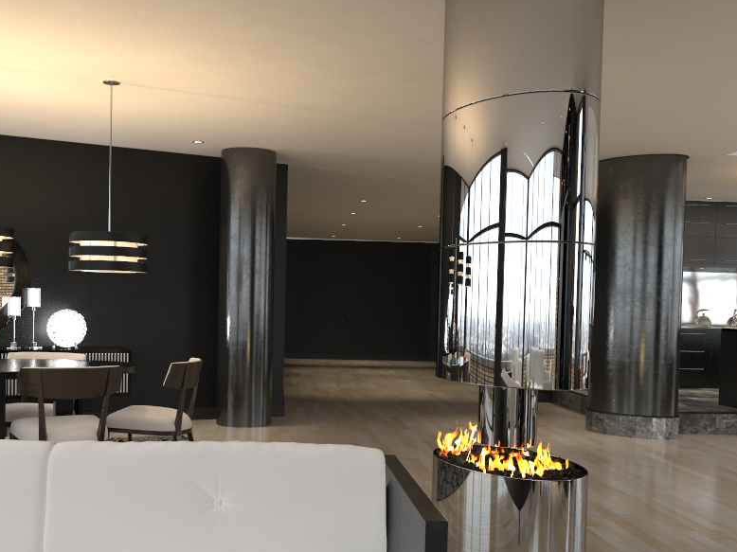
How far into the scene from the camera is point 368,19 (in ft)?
14.9

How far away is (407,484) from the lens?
2.16 metres

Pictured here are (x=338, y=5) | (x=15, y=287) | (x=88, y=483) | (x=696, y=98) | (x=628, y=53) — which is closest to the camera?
(x=88, y=483)

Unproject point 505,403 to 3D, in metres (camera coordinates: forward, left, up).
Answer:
(3.65, -0.60, -0.56)

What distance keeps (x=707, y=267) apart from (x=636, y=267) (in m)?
3.79

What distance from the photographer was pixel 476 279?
3539mm

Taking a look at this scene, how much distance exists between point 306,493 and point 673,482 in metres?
4.49

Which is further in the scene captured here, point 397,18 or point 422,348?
point 422,348

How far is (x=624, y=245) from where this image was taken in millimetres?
8333

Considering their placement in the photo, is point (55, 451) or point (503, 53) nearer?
point (55, 451)

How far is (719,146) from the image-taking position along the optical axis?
25.7 feet

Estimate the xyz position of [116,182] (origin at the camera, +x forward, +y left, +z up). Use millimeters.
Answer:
(8207, 2487, 923)

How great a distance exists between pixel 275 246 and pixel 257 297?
100cm

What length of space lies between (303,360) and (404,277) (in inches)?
119

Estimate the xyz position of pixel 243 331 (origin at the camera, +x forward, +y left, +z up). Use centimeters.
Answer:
(810, 122, -55)

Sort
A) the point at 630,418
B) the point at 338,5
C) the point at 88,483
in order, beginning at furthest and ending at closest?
the point at 630,418 → the point at 338,5 → the point at 88,483

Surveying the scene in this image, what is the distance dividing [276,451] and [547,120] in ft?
5.89

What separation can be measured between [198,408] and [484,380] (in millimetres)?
5602

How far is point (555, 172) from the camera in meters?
3.39

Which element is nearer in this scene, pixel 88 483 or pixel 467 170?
pixel 88 483

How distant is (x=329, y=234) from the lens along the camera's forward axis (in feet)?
58.3

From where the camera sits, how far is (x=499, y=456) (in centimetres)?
357

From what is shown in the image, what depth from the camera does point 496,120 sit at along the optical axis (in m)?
3.50
